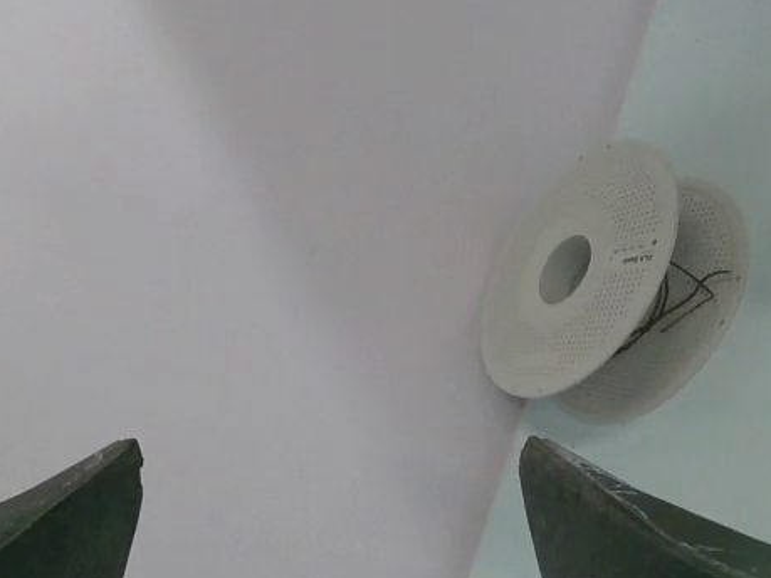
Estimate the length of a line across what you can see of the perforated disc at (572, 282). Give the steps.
True size ≈ 19.9 cm
Opposite edges: (495, 383), (665, 161)
Size in pixels = √((665 − 495)² + (383 − 161)²) = 280 px
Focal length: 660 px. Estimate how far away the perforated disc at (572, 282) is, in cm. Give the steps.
Depth = focal length × true size / size in pixels = 660 × 19.9 / 280 = 46.9 cm
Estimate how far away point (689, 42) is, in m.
0.543
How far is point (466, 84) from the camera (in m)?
0.573
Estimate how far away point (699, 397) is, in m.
0.417
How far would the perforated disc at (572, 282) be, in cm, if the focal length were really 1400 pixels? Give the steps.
Depth = focal length × true size / size in pixels = 1400 × 19.9 / 280 = 99.5 cm
